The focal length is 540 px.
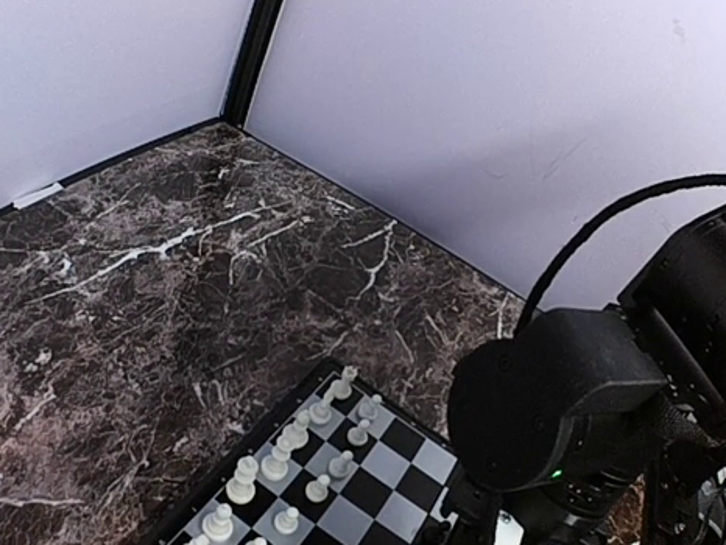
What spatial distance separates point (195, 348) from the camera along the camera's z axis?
42.9cm

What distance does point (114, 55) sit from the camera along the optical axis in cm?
52.7

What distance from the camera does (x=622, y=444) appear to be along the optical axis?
0.649 ft

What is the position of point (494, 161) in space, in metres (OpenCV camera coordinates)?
(0.174, -0.148, 0.686)

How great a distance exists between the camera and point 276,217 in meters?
0.613

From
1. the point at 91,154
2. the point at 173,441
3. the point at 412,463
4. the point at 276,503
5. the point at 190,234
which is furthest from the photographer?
the point at 91,154

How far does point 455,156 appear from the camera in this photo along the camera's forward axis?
0.707m

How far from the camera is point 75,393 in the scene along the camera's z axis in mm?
354

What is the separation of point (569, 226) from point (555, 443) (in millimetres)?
566

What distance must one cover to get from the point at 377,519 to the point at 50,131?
502mm

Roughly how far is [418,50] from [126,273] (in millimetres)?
459

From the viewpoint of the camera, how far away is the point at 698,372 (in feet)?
0.622

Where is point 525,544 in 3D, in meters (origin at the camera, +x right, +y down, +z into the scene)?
(0.083, 0.136, 0.238)

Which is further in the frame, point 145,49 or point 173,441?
point 145,49

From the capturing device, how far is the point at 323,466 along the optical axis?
37.0cm

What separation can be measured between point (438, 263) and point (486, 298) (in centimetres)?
7.3

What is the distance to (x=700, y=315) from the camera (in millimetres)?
193

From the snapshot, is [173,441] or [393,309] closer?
[173,441]

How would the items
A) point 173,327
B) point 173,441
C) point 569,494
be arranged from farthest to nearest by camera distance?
point 173,327 → point 173,441 → point 569,494

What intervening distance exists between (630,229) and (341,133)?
42.4 cm

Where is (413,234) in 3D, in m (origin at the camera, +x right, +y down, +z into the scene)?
(0.066, -0.050, 0.694)

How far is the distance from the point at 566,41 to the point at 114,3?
51.6 centimetres

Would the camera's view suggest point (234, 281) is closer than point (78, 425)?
No
